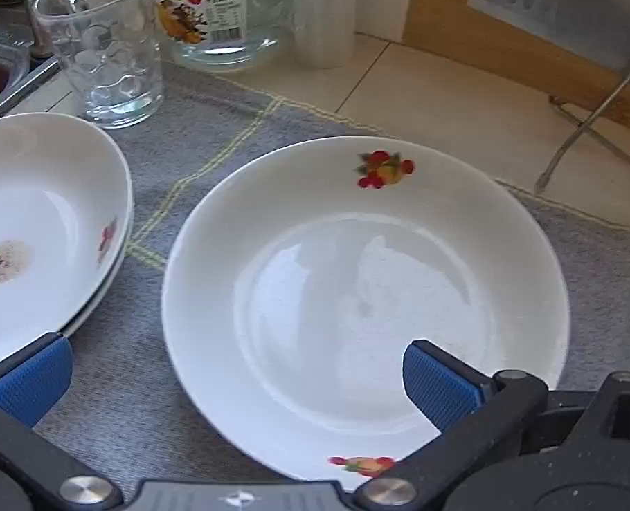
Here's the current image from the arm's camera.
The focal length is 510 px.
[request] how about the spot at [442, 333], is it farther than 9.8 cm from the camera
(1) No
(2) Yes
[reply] (2) Yes
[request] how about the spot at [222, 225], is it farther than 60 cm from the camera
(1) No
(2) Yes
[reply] (1) No
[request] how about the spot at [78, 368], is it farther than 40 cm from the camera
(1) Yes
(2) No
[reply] (2) No
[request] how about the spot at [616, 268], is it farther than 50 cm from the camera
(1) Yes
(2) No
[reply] (2) No
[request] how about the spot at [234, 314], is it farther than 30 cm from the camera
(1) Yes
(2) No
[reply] (2) No
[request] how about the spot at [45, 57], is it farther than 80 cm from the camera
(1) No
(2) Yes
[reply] (1) No
